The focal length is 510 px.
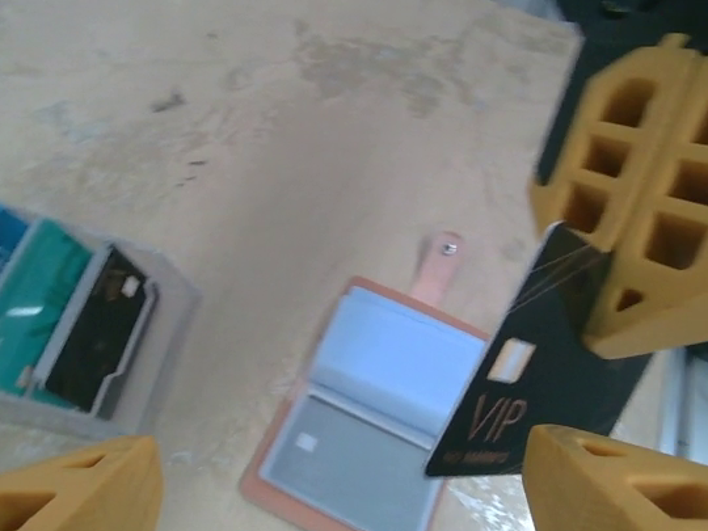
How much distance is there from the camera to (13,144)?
38.7cm

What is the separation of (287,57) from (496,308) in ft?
0.99

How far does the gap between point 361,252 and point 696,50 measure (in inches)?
11.13

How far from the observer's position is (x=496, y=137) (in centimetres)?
45.8

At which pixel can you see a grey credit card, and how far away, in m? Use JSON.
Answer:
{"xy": [346, 463], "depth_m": 0.291}

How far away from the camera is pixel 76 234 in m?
0.30

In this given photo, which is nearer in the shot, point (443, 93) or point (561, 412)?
point (561, 412)

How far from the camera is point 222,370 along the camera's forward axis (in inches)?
12.49

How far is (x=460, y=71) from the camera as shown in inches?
19.71

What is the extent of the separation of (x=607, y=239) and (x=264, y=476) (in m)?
0.23

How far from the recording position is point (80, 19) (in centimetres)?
47.5

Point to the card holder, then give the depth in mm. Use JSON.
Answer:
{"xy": [312, 509], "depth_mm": 279}

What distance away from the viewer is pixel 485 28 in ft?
1.78

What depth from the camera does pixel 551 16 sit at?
620mm

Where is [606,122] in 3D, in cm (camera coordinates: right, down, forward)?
(5.7, -3.2, 11.7)

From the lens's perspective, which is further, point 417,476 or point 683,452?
point 683,452

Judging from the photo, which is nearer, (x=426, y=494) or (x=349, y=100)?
(x=426, y=494)

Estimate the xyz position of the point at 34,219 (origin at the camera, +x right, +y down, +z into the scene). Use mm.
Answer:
(-186, -27, 288)

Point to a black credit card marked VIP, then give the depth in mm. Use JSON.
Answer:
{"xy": [529, 374], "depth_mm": 107}

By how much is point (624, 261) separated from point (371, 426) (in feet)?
0.73

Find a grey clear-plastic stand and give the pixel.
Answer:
(161,346)
